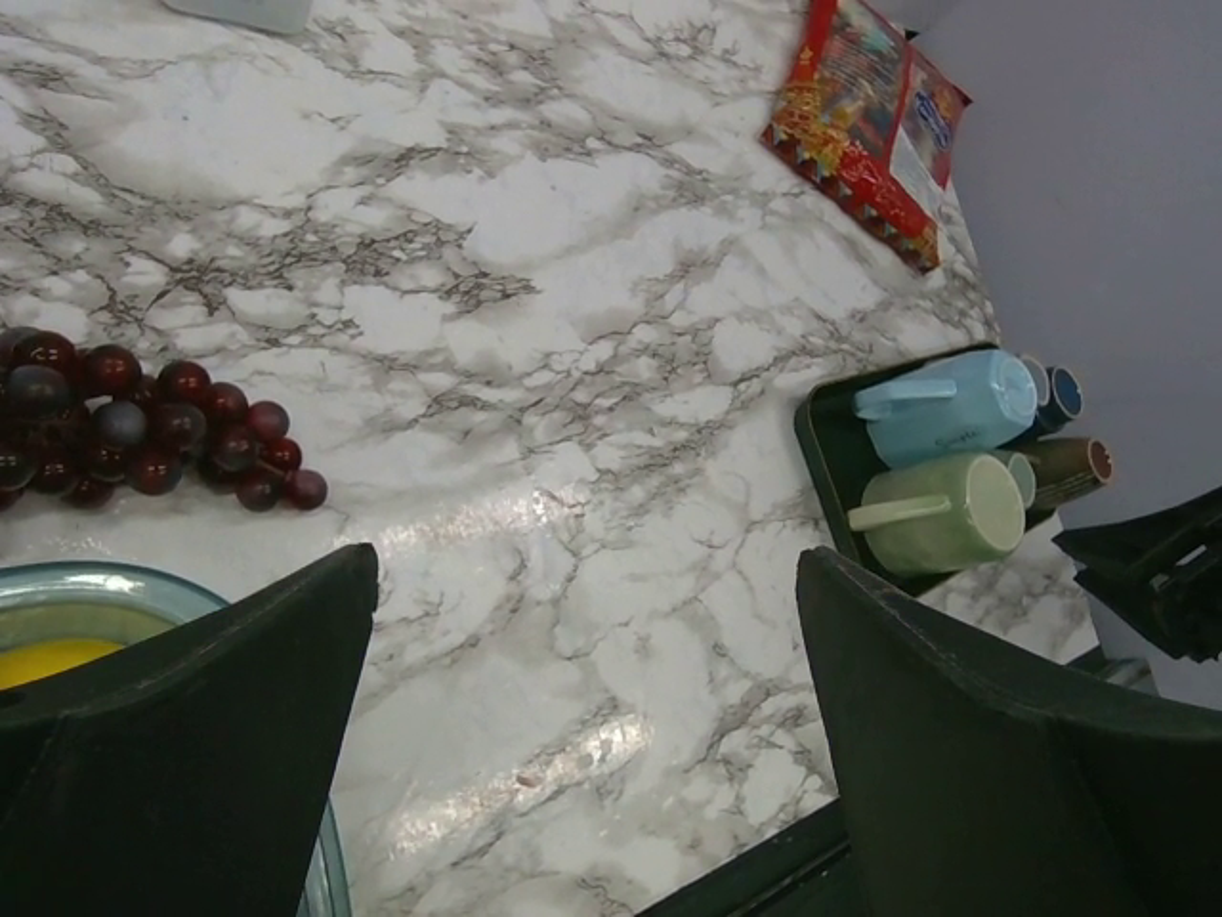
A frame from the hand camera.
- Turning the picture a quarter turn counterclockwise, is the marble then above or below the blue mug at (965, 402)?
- below
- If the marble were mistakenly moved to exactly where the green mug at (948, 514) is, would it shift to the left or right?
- right
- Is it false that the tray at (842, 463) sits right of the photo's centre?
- no
